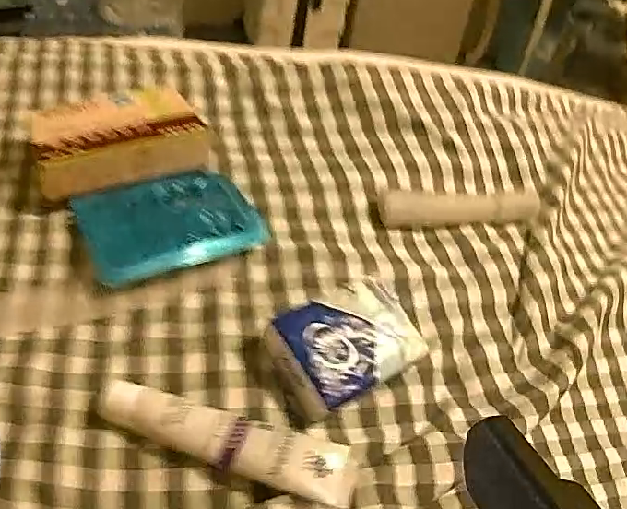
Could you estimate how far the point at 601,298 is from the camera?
328mm

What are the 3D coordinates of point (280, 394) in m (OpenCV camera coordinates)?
(-0.014, 0.065, 0.259)

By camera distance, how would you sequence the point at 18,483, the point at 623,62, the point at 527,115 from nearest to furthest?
the point at 18,483 < the point at 527,115 < the point at 623,62

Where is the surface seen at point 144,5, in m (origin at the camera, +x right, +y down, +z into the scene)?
(-0.418, -0.645, 1.317)

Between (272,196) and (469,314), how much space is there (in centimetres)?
13.9

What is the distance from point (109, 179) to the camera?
0.309 m

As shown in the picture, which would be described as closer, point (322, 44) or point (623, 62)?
point (623, 62)

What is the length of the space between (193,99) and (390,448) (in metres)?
0.276

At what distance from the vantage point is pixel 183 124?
12.86 inches

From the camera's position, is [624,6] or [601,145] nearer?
[601,145]

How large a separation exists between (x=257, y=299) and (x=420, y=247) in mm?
118

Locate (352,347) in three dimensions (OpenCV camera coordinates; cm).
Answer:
(1.9, 4.3, 26.3)

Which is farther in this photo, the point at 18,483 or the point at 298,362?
the point at 298,362

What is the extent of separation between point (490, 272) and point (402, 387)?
0.109 metres

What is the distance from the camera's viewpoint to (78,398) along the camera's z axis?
9.29 inches

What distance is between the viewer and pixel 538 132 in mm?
439

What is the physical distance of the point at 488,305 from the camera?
0.329 metres

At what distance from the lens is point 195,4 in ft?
5.991

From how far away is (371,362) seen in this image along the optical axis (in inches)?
10.31

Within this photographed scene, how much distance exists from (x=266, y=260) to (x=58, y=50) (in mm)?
252

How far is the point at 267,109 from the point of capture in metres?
0.402

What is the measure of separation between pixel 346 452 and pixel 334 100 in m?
0.265

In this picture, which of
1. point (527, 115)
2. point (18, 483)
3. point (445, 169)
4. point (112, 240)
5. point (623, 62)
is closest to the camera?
point (18, 483)
